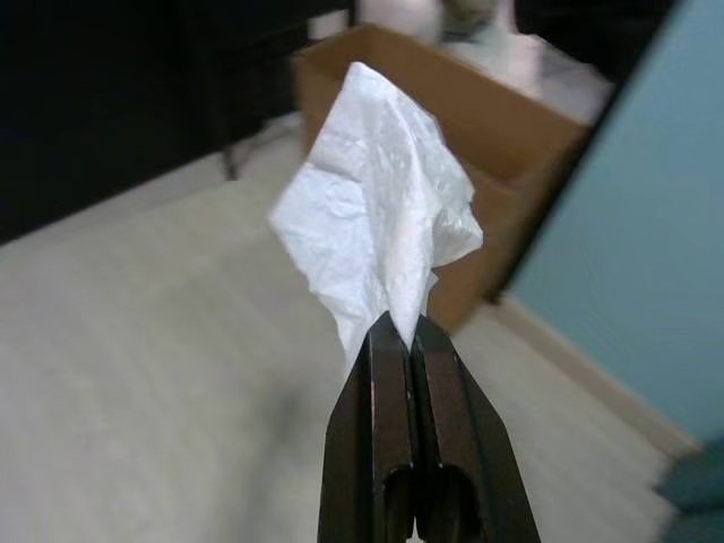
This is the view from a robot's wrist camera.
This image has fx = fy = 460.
<question>What is the depth value of the spot at pixel (548, 336)?</question>
<answer>887 millimetres</answer>
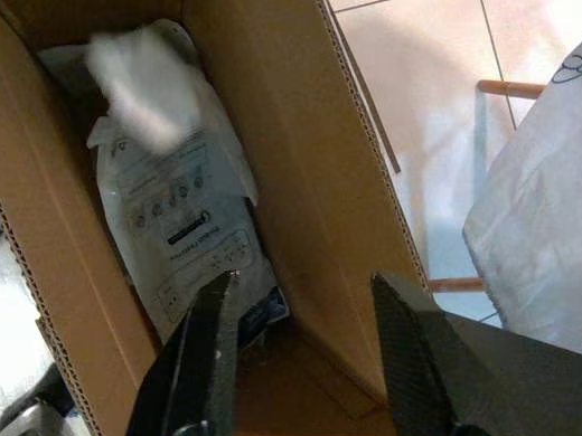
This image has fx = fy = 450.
<question>What is the depth value of the spot at pixel (469, 78)?</question>
<answer>792 millimetres</answer>
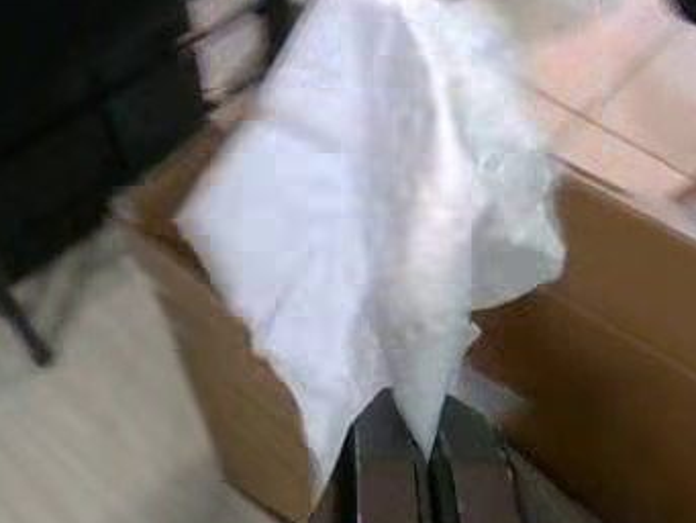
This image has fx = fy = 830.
<question>What is the depth value of the open cardboard box located at (666, 368)?</question>
<answer>578 millimetres</answer>
